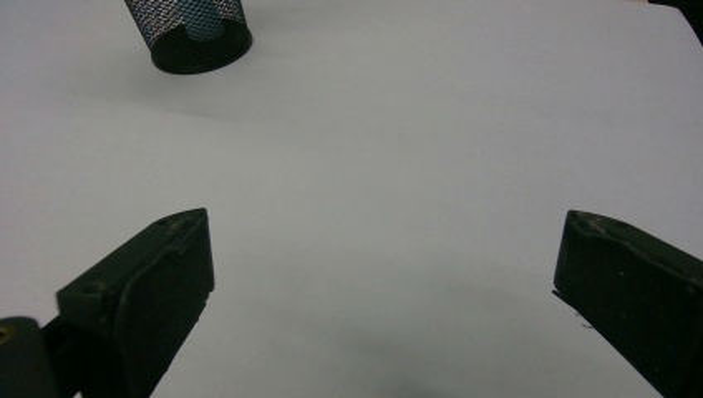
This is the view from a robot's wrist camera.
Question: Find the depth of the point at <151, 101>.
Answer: Roughly 10.1 inches

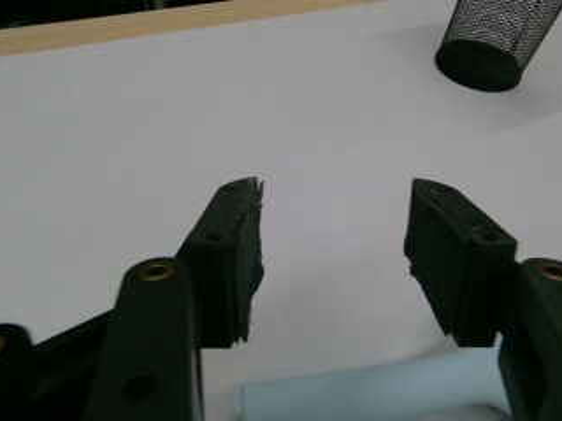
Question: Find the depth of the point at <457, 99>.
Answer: Roughly 12.9 inches

